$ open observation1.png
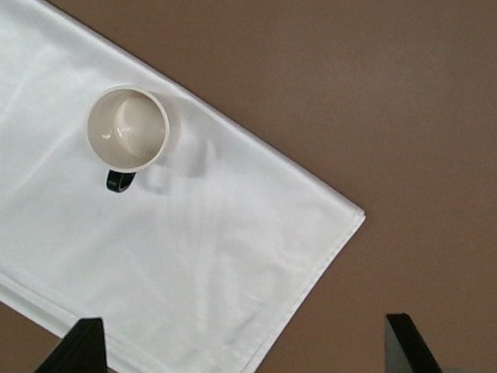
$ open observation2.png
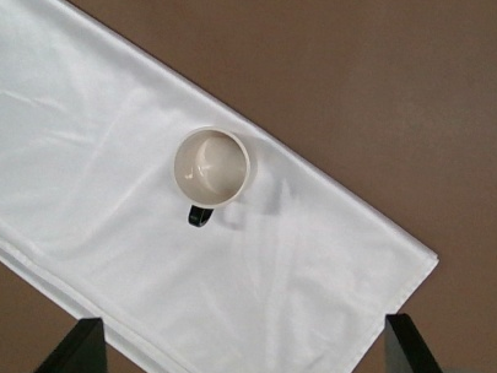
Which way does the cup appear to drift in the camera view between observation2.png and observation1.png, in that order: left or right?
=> Left
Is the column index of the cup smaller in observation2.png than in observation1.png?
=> No
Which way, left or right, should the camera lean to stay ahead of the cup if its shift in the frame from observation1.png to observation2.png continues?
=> Right
